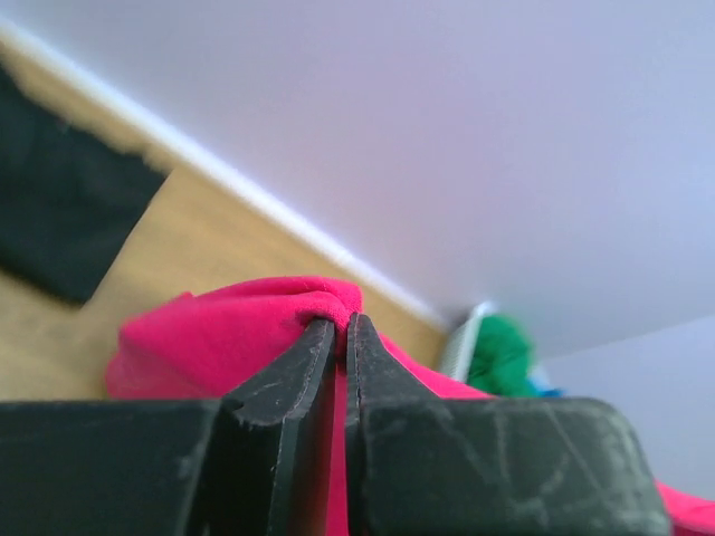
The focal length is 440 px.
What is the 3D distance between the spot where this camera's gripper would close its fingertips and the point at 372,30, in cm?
45.5

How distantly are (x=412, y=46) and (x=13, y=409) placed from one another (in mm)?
551

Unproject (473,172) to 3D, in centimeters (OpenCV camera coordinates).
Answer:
(16.3, -14.7, 63.2)

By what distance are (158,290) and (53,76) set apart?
319 mm

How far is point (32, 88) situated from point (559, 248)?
2.591 feet

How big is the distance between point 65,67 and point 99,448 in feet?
2.377

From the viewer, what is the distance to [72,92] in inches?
22.73

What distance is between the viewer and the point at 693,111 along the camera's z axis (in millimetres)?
518

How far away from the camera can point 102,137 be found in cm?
56.9

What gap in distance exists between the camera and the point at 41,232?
453 mm

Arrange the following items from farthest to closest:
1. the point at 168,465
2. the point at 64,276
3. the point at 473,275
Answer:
the point at 473,275, the point at 64,276, the point at 168,465

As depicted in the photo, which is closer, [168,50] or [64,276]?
[64,276]

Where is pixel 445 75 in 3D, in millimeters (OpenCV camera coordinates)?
(102, -241, 525)

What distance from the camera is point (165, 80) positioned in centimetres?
57.8

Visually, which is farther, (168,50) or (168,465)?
(168,50)

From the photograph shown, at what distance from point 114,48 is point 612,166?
0.676 m

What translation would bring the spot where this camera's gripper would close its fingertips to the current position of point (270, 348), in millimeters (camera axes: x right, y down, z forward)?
(-26, 10, 6)

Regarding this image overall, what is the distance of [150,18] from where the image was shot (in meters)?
0.516

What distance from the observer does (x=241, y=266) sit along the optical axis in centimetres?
65.0

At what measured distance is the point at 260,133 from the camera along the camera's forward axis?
0.626 meters

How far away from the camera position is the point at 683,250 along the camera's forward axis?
0.696m

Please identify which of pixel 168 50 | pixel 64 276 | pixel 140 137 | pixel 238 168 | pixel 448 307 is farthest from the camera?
pixel 448 307

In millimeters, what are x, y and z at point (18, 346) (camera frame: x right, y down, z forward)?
(-336, 71, 424)

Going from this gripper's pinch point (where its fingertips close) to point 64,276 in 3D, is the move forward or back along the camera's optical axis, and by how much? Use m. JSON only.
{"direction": "forward", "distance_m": 0.304}

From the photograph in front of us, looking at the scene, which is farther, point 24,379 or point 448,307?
point 448,307

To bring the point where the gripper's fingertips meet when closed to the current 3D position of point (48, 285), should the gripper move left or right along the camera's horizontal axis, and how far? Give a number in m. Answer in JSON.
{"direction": "left", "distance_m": 0.315}

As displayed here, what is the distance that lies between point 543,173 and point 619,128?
0.347ft
